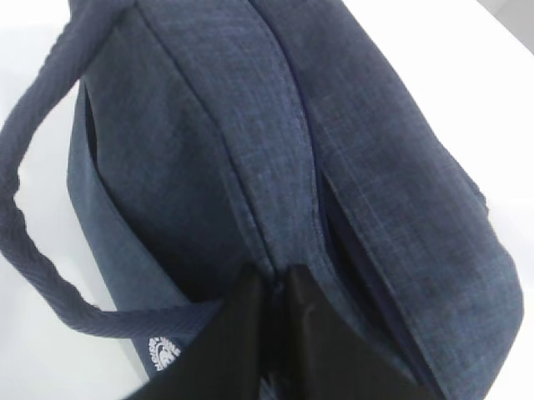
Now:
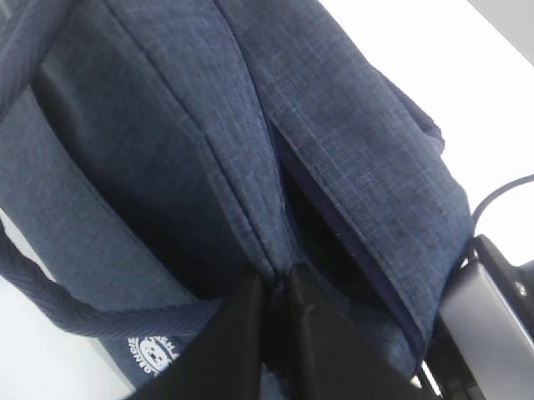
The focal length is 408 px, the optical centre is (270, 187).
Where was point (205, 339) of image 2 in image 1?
on the gripper
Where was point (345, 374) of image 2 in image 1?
on the gripper
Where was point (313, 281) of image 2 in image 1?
on the gripper
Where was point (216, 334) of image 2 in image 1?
on the gripper
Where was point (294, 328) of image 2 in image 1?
on the gripper
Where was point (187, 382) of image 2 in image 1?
on the gripper
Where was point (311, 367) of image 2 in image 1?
on the gripper
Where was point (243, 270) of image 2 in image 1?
on the gripper
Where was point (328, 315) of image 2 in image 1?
on the gripper
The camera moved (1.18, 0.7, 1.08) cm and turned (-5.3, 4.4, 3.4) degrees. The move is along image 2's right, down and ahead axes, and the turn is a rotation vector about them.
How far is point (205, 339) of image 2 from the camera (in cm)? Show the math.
In image 1: it moves with the camera, so can't triangulate
Depth ≈ 8.0 cm
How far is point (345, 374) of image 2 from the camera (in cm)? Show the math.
In image 1: it moves with the camera, so can't triangulate
Depth ≈ 6.8 cm
